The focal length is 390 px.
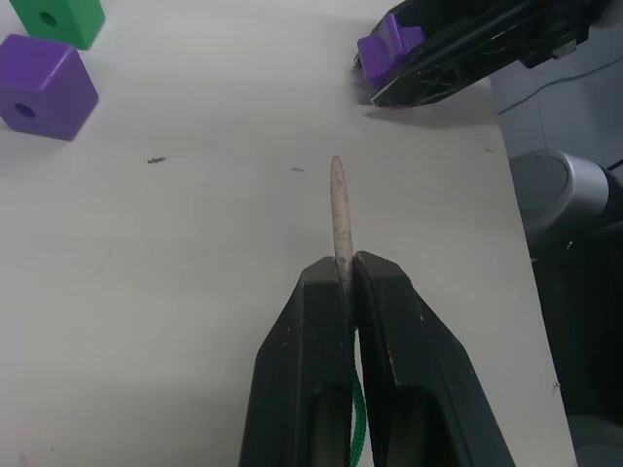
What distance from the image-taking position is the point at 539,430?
0.12 meters

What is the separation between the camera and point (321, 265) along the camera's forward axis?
3.45 inches

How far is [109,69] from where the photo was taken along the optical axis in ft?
0.63

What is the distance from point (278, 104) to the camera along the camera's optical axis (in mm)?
189

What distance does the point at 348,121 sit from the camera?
18.8 cm

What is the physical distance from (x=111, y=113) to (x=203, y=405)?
0.14m

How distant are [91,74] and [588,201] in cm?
35.4

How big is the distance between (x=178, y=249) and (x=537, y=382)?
0.14 metres

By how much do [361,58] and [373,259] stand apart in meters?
0.14

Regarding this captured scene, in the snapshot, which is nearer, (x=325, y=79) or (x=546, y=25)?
(x=546, y=25)

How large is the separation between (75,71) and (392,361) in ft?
0.56

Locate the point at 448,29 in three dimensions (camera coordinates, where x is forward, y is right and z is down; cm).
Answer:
(16.0, 5.8, -8.6)

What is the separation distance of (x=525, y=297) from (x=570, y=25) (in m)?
0.11

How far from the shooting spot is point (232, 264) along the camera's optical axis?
142 mm

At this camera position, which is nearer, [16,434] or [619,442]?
[16,434]

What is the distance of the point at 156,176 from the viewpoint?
0.526 ft

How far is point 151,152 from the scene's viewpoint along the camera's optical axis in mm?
167

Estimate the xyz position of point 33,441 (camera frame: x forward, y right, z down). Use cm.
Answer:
(10.8, -7.9, 6.0)

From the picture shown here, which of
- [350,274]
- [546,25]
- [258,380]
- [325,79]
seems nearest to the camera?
[258,380]

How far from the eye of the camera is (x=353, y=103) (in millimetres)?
195

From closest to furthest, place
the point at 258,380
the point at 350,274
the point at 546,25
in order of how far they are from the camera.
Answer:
the point at 258,380 < the point at 350,274 < the point at 546,25

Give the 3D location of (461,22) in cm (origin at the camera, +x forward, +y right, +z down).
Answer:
(15.9, 6.4, -8.8)
